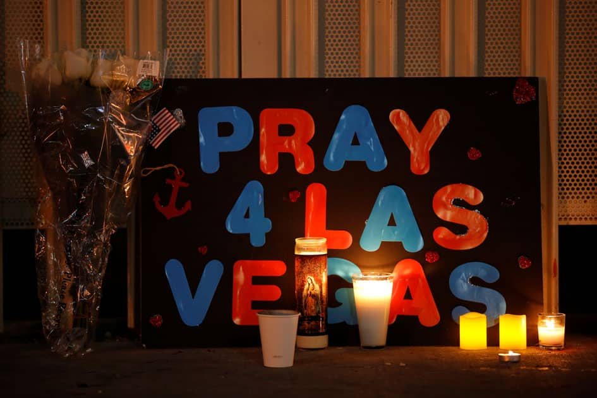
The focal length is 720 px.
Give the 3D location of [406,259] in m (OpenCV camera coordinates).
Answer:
(0.53, 0.29, 3.52)

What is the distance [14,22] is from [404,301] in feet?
7.96

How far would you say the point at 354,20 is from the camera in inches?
146

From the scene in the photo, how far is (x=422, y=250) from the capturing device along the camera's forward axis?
11.6 ft

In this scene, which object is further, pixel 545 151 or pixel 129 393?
pixel 545 151

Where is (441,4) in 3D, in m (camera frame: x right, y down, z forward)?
(0.74, -1.00, 3.70)

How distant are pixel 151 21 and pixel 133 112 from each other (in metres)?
0.57

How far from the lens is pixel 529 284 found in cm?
351

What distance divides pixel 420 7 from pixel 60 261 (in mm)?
2186

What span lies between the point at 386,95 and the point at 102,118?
4.50ft

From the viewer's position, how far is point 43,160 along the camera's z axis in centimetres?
336

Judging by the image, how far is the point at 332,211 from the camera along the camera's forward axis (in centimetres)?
354

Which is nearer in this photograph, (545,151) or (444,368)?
(444,368)

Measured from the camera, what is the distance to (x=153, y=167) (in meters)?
3.52

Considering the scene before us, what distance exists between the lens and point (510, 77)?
3568 millimetres

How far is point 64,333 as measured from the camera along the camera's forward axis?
331 cm

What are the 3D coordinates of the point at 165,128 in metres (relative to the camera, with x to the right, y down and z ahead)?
(-0.65, -0.34, 3.51)

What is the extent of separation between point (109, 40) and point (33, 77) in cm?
50

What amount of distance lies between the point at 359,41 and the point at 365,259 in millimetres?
1125

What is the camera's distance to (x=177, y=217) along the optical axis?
3.52 m

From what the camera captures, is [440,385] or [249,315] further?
[249,315]
